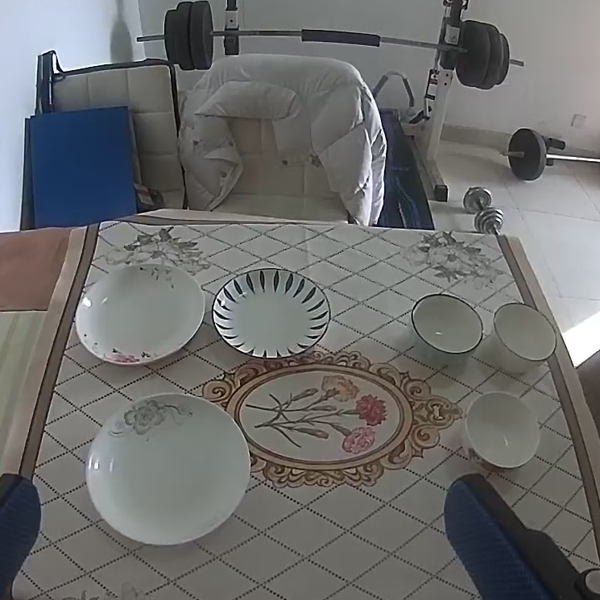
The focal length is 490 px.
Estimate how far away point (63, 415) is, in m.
0.698
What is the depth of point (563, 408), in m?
0.670
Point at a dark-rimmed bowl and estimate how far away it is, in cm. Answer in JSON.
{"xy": [447, 326], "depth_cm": 77.7}
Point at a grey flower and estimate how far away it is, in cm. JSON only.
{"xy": [155, 413], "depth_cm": 69.3}
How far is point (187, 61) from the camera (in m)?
1.875
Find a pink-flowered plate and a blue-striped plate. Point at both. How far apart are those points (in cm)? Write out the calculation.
Pink-flowered plate: pixel (141, 314), depth ~ 81.5 cm
Blue-striped plate: pixel (271, 312), depth ~ 80.8 cm
Gap in the image plane ~ 21.7 cm
Depth gap = 81.5 - 80.8 = 0.7 cm
Distance = sqrt(gap in the image plane**2 + depth gap**2) = sqrt(21.7**2 + 0.7**2) = 21.7 cm
